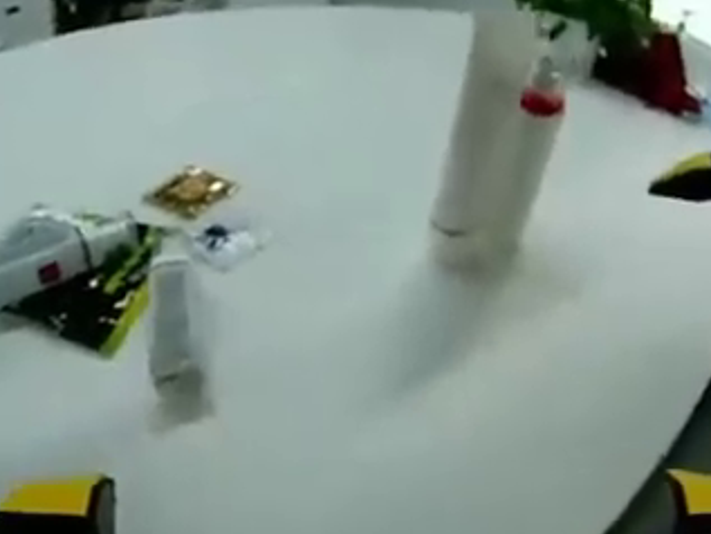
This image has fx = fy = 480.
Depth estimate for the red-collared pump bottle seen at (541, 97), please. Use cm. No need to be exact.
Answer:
29 cm
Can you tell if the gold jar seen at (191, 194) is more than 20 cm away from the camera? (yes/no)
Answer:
yes
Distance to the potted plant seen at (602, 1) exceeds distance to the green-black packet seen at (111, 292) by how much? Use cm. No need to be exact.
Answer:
53 cm
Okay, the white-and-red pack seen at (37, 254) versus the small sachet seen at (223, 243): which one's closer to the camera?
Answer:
the white-and-red pack
